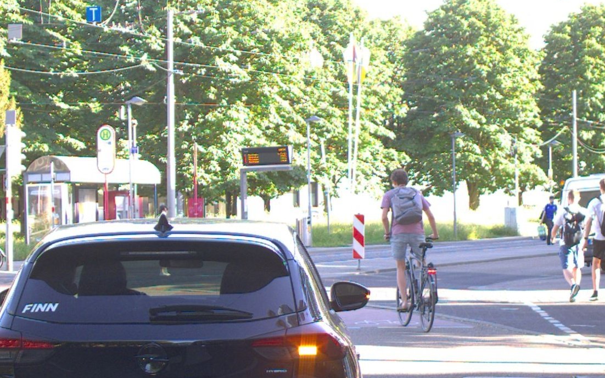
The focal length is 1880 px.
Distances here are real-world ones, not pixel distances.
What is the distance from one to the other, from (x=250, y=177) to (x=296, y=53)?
5119 millimetres

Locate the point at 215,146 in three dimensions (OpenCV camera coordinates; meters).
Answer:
(-3.03, -1.45, 65.40)

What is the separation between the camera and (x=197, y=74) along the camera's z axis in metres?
72.9

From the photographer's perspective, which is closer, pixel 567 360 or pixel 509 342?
pixel 567 360

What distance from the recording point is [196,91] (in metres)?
73.1

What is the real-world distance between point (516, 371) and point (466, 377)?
851 millimetres

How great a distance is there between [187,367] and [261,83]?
2624 inches

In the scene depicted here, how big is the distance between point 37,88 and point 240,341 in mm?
66232

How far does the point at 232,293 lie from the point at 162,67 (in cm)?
6860

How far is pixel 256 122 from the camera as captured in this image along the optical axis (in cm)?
7335

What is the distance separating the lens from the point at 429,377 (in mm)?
16737

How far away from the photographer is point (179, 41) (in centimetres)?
7054

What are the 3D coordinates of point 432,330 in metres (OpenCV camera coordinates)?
(1.57, 1.70, 22.70)

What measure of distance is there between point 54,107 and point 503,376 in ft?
195

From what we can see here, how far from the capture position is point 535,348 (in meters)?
20.1

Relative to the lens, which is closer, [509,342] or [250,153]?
[509,342]

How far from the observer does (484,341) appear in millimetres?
20832

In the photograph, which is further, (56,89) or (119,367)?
(56,89)

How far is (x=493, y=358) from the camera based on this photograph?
18804 mm

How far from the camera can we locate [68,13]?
79700 mm

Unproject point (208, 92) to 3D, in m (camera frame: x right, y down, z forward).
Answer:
(-3.66, -3.76, 73.44)

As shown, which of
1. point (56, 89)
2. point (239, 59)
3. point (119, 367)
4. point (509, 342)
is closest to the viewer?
point (119, 367)

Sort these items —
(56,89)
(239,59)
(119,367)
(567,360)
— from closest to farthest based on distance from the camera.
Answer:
(119,367), (567,360), (239,59), (56,89)
